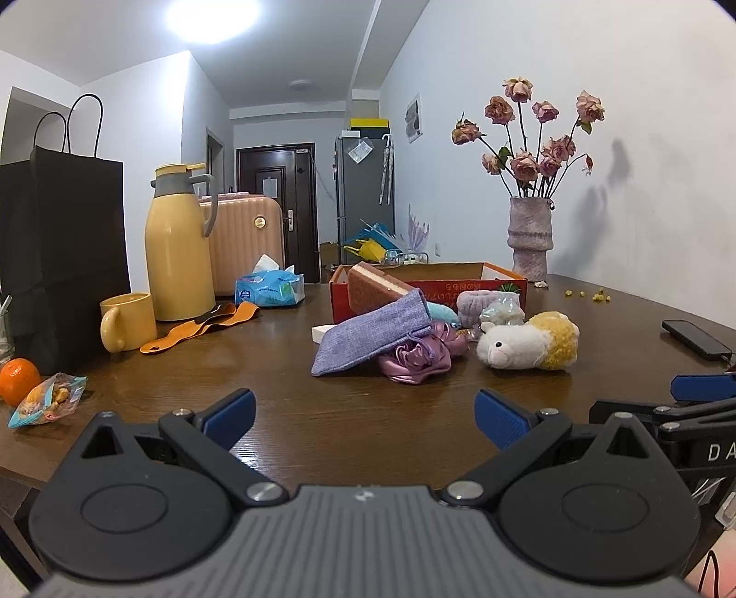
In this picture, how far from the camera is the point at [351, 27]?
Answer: Depth: 226.1 centimetres.
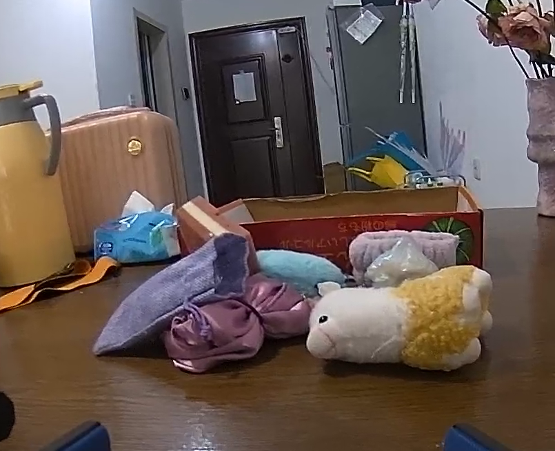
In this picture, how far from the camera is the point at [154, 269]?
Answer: Depth: 68.7 centimetres.
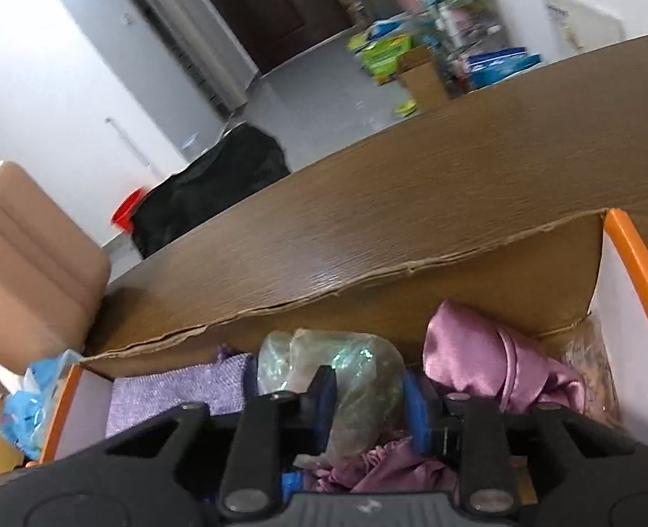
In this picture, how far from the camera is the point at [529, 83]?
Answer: Depth: 30.5 centimetres.
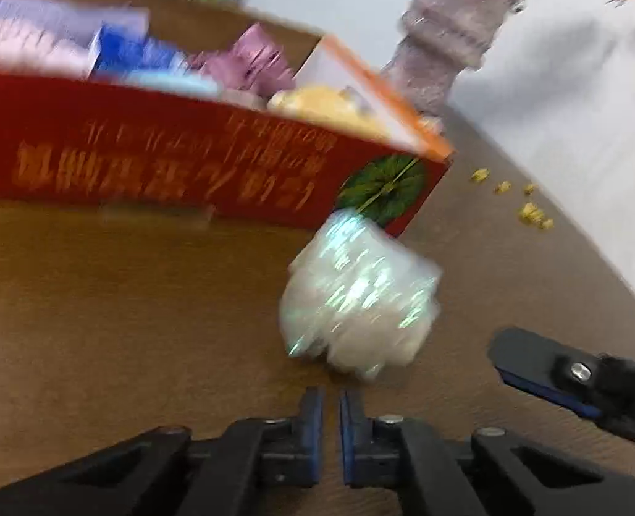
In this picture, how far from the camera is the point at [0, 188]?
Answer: Depth: 17.1 centimetres.
